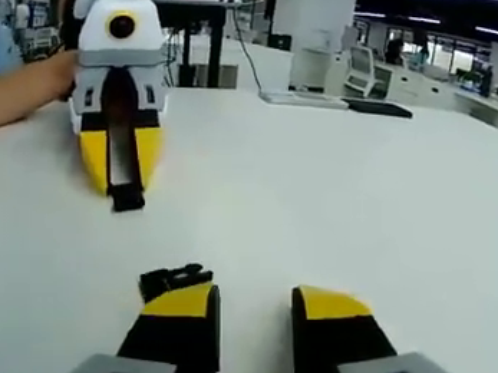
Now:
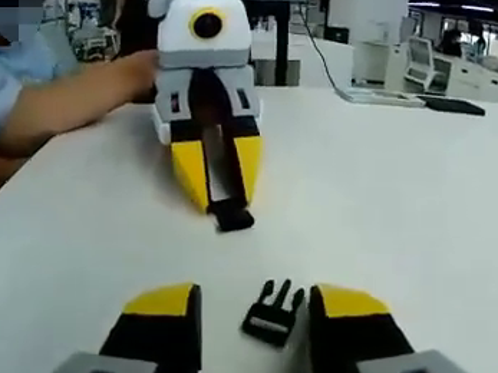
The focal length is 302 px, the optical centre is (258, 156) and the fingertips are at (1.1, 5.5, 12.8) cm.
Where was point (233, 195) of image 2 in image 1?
[132, 181]
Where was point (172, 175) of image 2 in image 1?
[81, 162]
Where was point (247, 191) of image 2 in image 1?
[143, 177]
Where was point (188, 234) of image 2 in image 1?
[89, 215]
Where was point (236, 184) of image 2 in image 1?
[134, 170]
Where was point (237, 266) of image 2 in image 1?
[129, 243]
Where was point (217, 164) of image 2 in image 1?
[121, 152]
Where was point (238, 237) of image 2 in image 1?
[131, 217]
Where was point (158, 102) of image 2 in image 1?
[75, 96]
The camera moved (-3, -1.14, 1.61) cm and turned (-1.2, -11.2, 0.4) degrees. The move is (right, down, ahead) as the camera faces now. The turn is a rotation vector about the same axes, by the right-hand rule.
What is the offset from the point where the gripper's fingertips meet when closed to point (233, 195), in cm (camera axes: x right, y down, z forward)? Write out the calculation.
Match in image 1: (132, 181)
Lens distortion: too large to triangulate
Depth by eye ≈ 19.4 cm
Right of the camera = (x - centre x) × depth / focal length = (233 - 258) × 19.4 / 302 = -1.6 cm
Down from the camera = (y - centre y) × depth / focal length = (195 - 156) × 19.4 / 302 = 2.5 cm
From the fingertips = (right, down, depth) - fingertips = (-1.6, 2.5, 19.4) - (1.1, 5.5, 12.8) = (-2.7, -3.0, 6.6) cm
Between the fingers? no
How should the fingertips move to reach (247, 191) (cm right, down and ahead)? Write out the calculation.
Match in image 1: (143, 177)
Lens distortion: too large to triangulate
Depth by eye ≈ 19.1 cm
Right of the camera = (x - centre x) × depth / focal length = (247 - 258) × 19.1 / 302 = -0.7 cm
Down from the camera = (y - centre y) × depth / focal length = (191 - 156) × 19.1 / 302 = 2.2 cm
From the fingertips = (right, down, depth) - fingertips = (-0.7, 2.2, 19.1) - (1.1, 5.5, 12.8) = (-1.8, -3.3, 6.3) cm
Between the fingers? no
